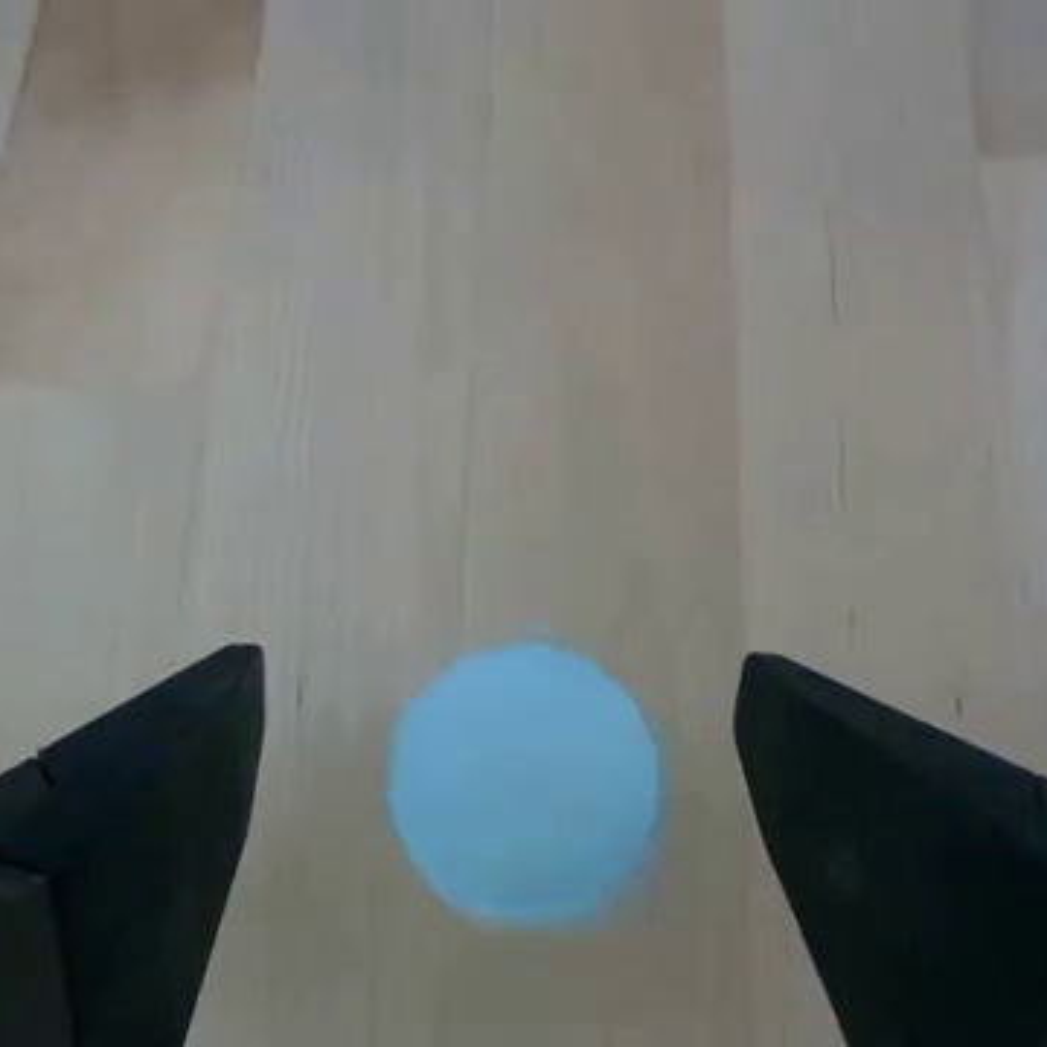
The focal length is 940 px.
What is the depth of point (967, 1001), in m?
0.068
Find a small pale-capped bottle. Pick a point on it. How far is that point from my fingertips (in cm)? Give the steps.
Where the fingertips would meet: pixel (505, 697), depth ≈ 11.0 cm
Small pale-capped bottle: pixel (522, 786), depth ≈ 8.9 cm
Forward = object depth - fingertip depth = 8.9 - 11.0 = -2.1 cm
Right of the fingertips ≈ 0.0 cm
Down from the fingertips ≈ 0.5 cm
Straight-line distance = √(forward² + right² + down²) = √((-2.1)² + 0.0² + 0.5²) = 2.2 cm
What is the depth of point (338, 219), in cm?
17.8
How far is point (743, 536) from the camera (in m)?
0.159
